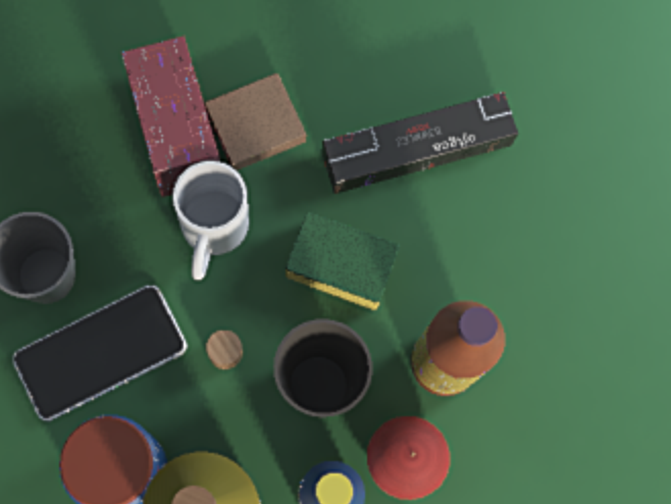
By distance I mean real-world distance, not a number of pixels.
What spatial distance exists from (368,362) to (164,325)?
0.723 feet

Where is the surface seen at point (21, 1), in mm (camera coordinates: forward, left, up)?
(1195, 326, 261)

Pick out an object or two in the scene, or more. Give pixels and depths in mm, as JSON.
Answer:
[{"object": "sponge", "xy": [341, 260], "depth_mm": 1108}, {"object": "box", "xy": [419, 143], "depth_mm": 1139}, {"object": "cup", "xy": [31, 258], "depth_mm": 1124}]

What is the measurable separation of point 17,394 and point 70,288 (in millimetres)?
114

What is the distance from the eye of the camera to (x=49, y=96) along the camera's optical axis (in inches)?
46.08

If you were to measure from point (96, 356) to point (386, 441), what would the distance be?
289mm

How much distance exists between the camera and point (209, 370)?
1.110m

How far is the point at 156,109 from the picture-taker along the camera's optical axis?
1.089 metres

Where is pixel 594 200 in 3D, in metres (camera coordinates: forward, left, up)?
(1.172, -0.256, 0.050)

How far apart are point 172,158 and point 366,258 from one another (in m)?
0.206

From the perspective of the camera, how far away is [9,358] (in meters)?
1.102

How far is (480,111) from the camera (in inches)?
45.29

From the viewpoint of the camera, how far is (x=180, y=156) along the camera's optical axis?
1079mm

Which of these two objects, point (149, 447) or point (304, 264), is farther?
point (304, 264)

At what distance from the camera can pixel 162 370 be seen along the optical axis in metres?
1.108

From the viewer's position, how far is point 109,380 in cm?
109.4
